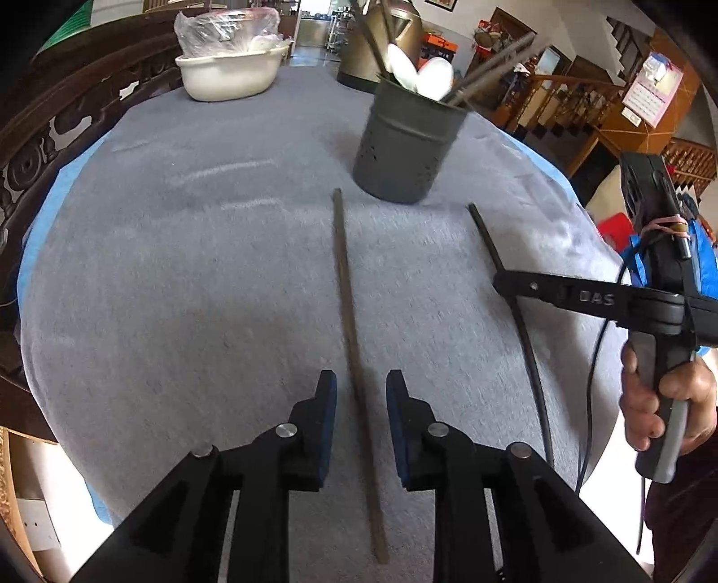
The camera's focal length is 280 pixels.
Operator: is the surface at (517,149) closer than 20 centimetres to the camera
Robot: No
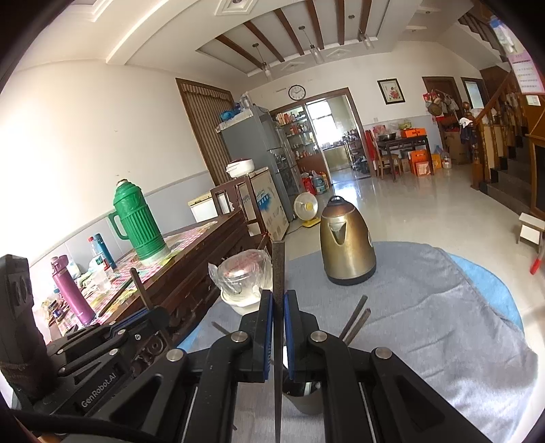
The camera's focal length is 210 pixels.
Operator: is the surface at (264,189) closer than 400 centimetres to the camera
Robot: Yes
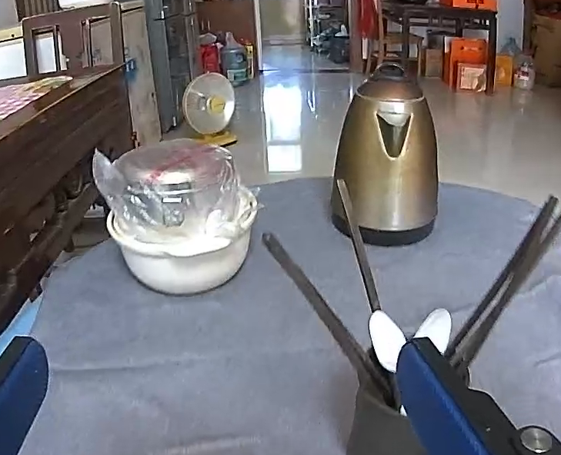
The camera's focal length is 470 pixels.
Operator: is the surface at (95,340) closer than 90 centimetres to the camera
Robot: Yes
